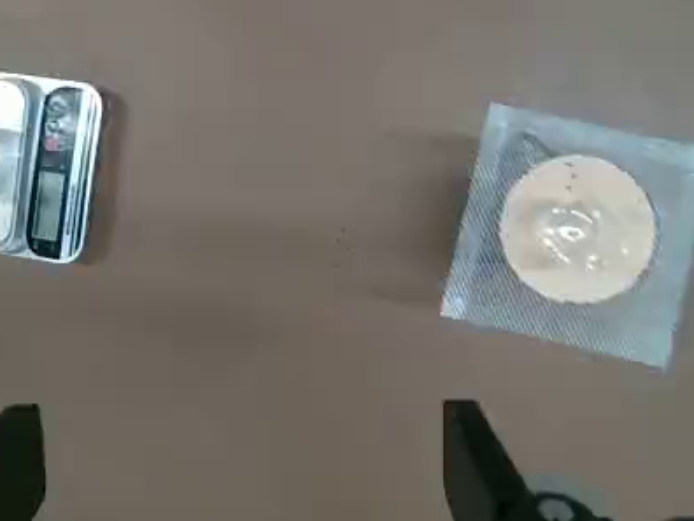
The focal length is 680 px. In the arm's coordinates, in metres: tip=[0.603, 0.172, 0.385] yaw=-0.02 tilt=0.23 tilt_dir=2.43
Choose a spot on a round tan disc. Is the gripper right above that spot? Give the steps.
Round tan disc: at (577, 230)
Spot straight below the gripper: (365, 252)
Gap right in the picture ≈ 0.128 m
Gap up in the picture ≈ 0.025 m
Picture right, in the arm's axes = (cos(yaw), sin(yaw)) = (cos(-0.02), sin(-0.02)) = (1.000, -0.020)
Picture up, in the arm's axes = (-sin(yaw), cos(yaw)) = (0.020, 1.000)
Move = gap right × picture right + gap up × picture up = 0.128 × (1.000, -0.020) + 0.025 × (0.020, 1.000) = (0.129, 0.022) m
Goal = tip + move = (0.603, 0.172) + (0.129, 0.022) = (0.732, 0.194) m
Distance to move = √(0.129² + 0.022²) = 0.131 m
Lined up (within 0.02 m)? 0.131 ≥ 0.02, so no
